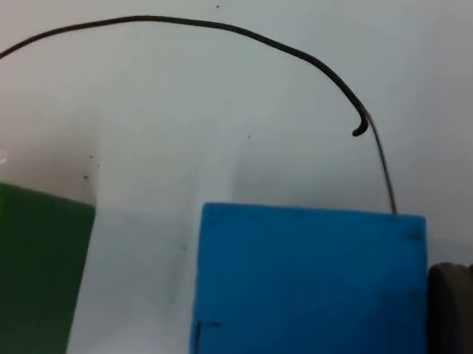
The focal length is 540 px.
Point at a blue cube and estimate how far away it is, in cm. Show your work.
Position in the image: (308, 279)
Edges: (197, 278), (426, 281)
Apparent span = √((426 − 197)² + (281 − 278)²) = 229 px
Real span ≈ 4.5 cm
Depth = focal length × real span ÷ apparent span = 540 × 4.5 ÷ 229 = 10.6 cm
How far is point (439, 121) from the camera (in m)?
0.173
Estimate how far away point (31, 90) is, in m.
0.196
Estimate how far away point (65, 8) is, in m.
0.202
